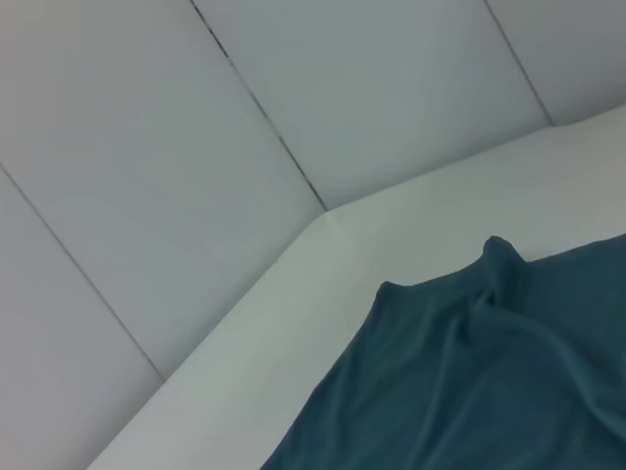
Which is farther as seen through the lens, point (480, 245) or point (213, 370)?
point (213, 370)

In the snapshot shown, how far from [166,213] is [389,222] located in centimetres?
28.7

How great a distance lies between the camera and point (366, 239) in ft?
3.503

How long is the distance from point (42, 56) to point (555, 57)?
592 millimetres

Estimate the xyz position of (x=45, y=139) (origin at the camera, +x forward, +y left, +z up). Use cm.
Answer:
(101.2, 31.4, 11.2)

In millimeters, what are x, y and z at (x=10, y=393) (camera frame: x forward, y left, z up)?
(940, 330, -174)

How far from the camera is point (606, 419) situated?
501 mm

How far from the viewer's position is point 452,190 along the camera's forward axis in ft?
3.420

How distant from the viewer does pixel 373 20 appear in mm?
1074

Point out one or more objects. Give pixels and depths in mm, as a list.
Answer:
- shirt (535,440): 535 mm

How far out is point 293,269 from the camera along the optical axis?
44.75 inches

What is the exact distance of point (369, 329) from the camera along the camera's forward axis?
0.813m

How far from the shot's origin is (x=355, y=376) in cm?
75.1

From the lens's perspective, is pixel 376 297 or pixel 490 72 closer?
pixel 376 297

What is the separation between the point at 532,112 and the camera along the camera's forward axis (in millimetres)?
1040

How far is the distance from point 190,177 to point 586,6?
52.7 cm

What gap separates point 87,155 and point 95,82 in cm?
9.5

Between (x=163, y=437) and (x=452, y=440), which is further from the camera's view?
(x=163, y=437)
